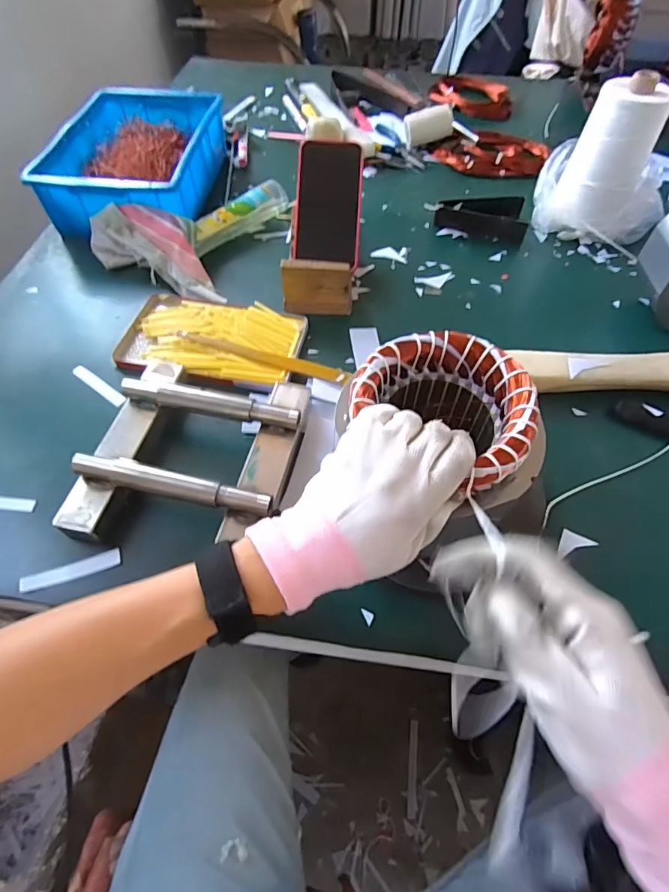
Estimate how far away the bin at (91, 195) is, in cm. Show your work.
Opposite edges: (22, 170), (221, 169)
Real size: about 29.6 cm
Size in pixels = sqrt((221 - 22)^2 + (170 - 169)^2) = 199 px
Focal length: about 470 px
Depth = focal length * real size / size in pixels = 470 * 29.6 / 199 = 69.9 cm
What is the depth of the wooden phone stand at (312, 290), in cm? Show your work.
Opposite edges: (281, 287), (352, 287)
Real size: about 8.3 cm
Size in pixels = 352 - 281 = 71 px
Depth = focal length * real size / size in pixels = 470 * 8.3 / 71 = 54.9 cm
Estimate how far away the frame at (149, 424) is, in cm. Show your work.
Opposite edges: (74, 456), (297, 456)
Real size: about 21.2 cm
Size in pixels = 297 - 74 = 223 px
Depth = focal length * real size / size in pixels = 470 * 21.2 / 223 = 44.7 cm
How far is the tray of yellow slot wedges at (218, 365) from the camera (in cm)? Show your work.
Opposite edges: (126, 329), (300, 350)
Real size: about 20.3 cm
Size in pixels = sqrt((300 - 126)^2 + (350 - 329)^2) = 175 px
Depth = focal length * real size / size in pixels = 470 * 20.3 / 175 = 54.5 cm
